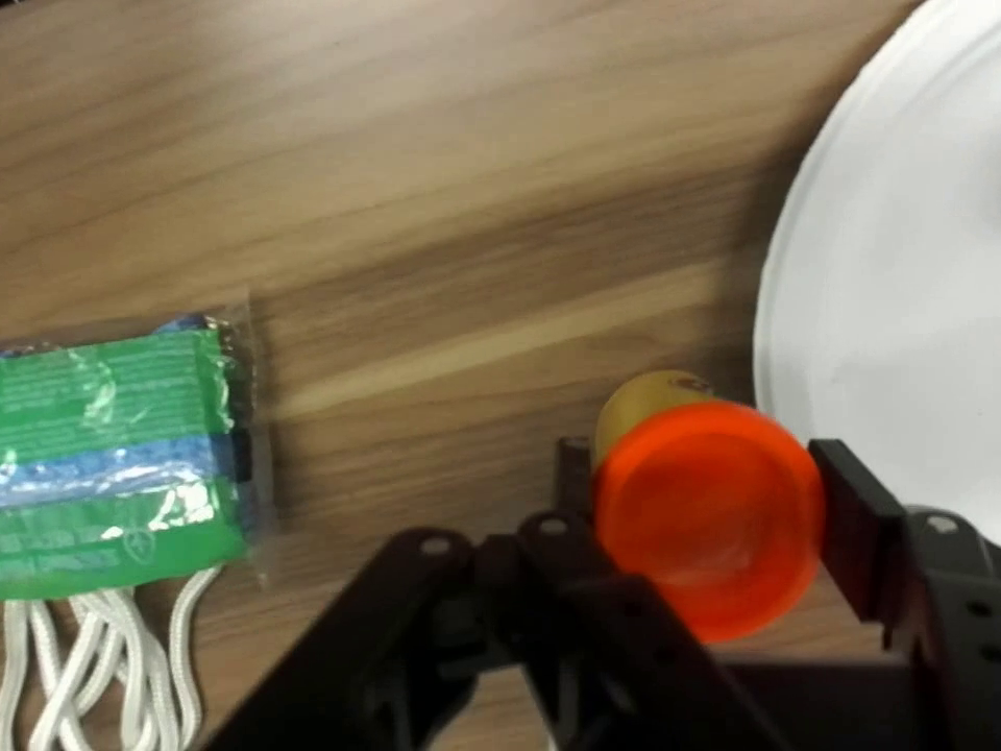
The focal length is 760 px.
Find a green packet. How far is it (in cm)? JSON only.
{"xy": [74, 473], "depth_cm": 20.9}
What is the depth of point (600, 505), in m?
0.156
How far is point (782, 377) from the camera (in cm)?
22.1
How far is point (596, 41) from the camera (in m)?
0.205
